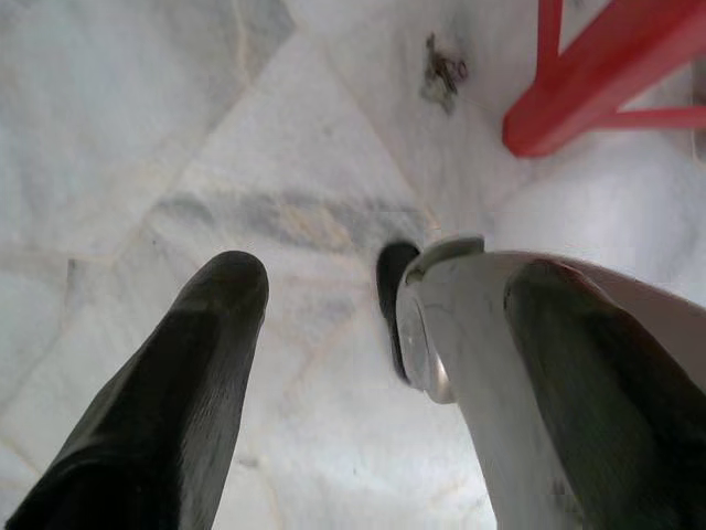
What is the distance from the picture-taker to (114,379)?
0.06 meters

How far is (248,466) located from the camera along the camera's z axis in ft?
2.14

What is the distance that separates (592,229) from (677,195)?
127mm

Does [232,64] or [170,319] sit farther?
[232,64]

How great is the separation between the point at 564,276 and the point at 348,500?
2.140 ft

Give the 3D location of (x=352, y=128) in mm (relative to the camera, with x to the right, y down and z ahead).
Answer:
(-1, -198, 631)

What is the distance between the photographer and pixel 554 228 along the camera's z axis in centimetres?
61.9

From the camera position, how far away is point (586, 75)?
1.376 feet

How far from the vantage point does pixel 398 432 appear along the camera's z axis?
64.0 cm

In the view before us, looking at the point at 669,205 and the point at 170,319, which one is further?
the point at 669,205

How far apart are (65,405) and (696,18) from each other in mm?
847

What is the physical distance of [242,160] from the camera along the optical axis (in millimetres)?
641

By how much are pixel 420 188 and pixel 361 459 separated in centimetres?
39.6

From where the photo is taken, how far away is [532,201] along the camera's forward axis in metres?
0.62

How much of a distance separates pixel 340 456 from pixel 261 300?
23.90 inches

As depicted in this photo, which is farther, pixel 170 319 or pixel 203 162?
pixel 203 162

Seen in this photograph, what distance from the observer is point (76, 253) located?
0.66 m

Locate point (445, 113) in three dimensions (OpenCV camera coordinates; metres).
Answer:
(0.129, -0.218, 0.623)

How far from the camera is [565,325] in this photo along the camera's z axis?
0.08 m

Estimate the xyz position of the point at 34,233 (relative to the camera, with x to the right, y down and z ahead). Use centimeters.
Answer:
(-47.0, -5.3, 66.0)

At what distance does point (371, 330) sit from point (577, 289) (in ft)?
1.84
